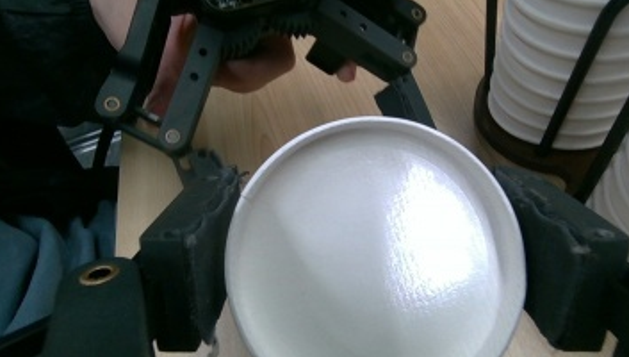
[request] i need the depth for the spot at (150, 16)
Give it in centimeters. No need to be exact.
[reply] 14 cm
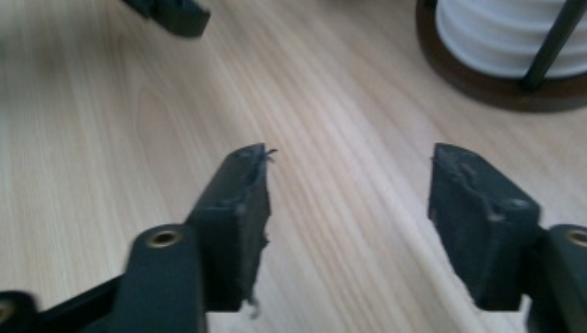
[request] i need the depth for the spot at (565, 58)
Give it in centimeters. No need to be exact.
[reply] 13 cm
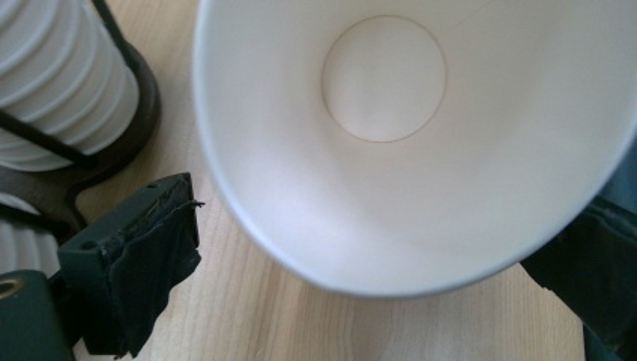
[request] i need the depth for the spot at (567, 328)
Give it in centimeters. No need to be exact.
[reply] 19 cm
